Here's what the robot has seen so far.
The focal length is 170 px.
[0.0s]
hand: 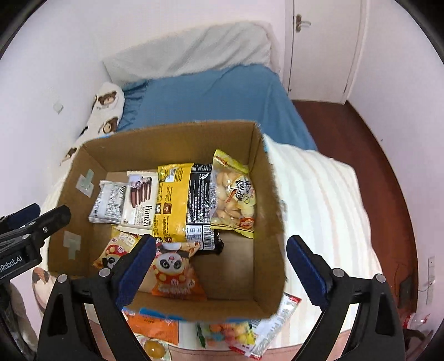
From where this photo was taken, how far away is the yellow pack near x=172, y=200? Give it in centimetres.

about 26.3 centimeters

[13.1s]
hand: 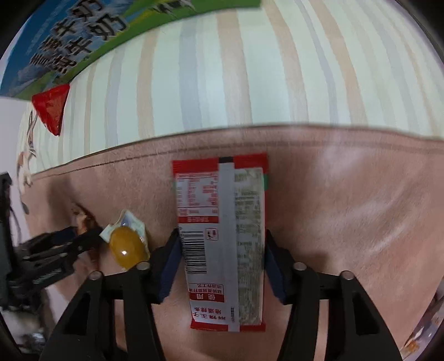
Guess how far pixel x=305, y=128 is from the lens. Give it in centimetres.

about 8.8 centimeters

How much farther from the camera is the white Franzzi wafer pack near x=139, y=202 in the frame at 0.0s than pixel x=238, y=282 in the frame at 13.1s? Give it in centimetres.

17.5 centimeters

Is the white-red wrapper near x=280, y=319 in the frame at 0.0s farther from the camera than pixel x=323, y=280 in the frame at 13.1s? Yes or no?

yes

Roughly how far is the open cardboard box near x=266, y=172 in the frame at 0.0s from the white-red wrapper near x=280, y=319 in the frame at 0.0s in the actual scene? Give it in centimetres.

about 23.6 centimeters

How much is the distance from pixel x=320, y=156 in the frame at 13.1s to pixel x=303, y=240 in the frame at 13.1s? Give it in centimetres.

about 5.4 centimeters

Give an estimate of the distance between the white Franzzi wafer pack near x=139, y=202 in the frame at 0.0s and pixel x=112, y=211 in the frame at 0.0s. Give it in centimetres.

about 6.0 centimeters

